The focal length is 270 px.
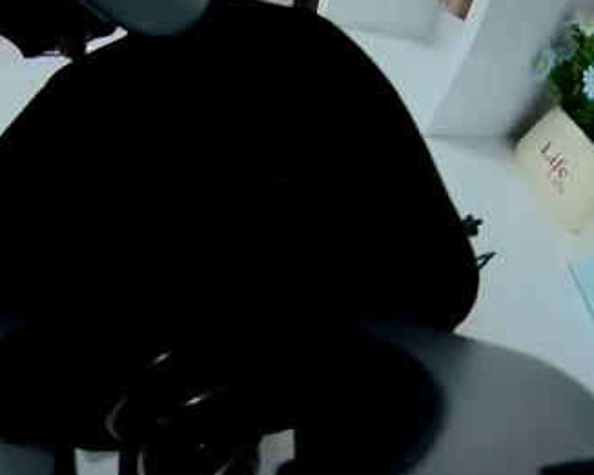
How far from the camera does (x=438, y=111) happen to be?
0.247 meters

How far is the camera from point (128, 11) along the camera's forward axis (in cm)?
3.5

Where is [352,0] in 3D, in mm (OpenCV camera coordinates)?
(119, -360, 353)

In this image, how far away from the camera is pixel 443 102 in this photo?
0.238m

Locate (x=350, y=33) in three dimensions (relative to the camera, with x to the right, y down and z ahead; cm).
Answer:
(11.1, -31.7, 38.4)

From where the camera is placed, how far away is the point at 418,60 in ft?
1.241

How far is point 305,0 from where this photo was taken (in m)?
0.821

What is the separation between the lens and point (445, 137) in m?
0.280

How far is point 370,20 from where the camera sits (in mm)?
390

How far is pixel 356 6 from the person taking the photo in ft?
1.189

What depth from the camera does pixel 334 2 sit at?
0.348 meters

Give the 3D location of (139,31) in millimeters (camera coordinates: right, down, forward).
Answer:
(-30, -42, 39)
